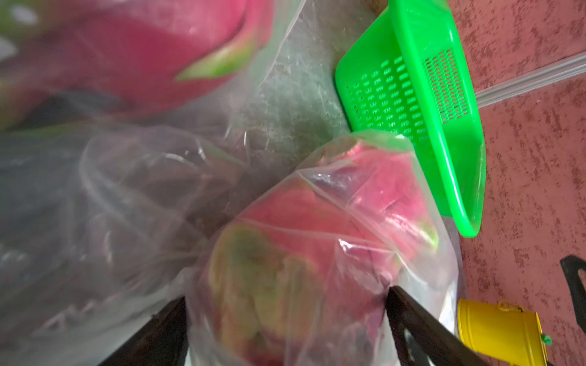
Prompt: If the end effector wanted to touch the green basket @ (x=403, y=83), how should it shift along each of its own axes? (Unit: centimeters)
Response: right 10.4 centimetres, up 7.8 centimetres and forward 14.6 centimetres

